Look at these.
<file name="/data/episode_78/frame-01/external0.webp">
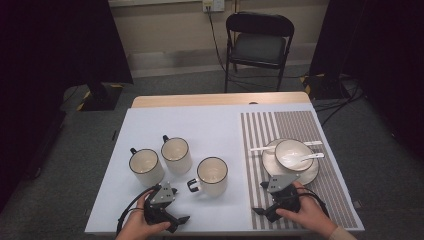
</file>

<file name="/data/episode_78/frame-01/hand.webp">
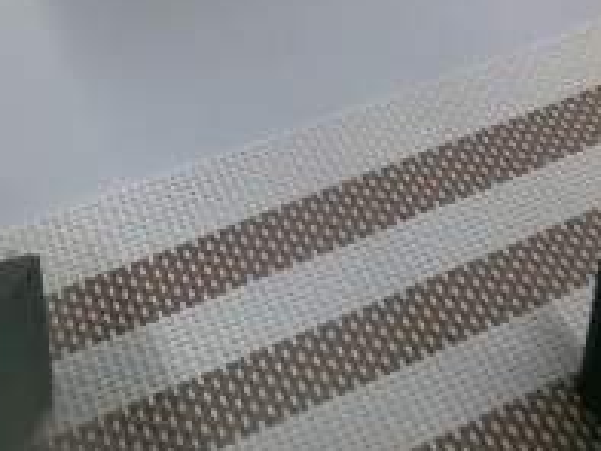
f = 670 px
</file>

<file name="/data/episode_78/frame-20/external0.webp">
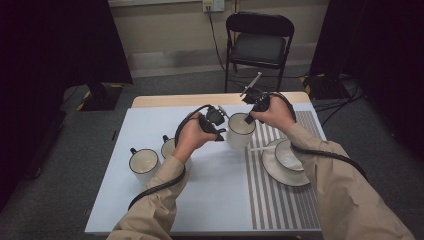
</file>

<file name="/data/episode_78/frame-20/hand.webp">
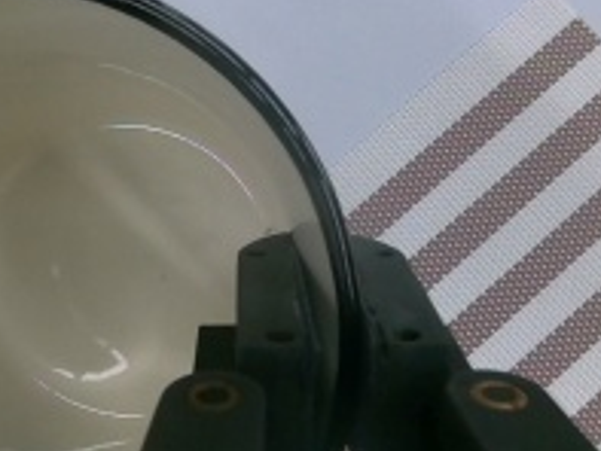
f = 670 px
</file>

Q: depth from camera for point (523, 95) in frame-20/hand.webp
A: 21.7 cm
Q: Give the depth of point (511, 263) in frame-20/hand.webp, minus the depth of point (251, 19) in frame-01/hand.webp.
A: 6.8 cm
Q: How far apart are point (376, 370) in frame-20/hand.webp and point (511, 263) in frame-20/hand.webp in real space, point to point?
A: 14.5 cm
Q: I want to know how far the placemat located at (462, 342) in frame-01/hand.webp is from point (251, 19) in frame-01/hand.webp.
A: 8.0 cm
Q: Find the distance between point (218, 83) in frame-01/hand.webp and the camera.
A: 13.2 cm
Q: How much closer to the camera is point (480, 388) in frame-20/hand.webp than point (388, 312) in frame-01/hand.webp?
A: 3.7 cm
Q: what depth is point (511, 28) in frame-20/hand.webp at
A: 21.9 cm
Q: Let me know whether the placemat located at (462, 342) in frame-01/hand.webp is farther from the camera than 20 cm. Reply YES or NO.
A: NO
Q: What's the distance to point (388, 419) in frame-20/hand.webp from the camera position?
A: 7.6 cm
